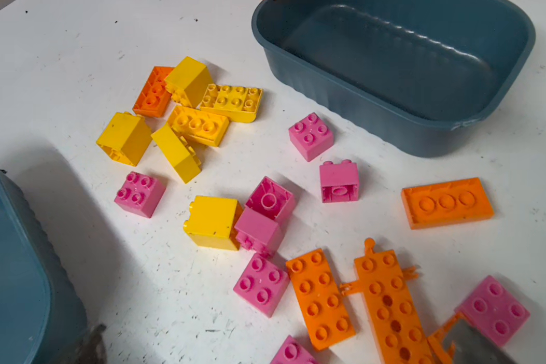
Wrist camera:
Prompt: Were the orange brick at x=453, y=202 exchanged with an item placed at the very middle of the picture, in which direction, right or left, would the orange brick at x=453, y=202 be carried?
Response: left

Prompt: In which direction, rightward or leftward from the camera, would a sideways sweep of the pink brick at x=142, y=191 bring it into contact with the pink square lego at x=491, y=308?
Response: rightward

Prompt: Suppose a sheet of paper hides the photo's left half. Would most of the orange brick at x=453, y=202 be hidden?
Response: no

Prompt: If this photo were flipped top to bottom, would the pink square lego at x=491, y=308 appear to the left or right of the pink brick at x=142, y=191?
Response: right

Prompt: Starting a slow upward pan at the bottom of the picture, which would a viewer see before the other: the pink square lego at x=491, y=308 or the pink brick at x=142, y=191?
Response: the pink square lego

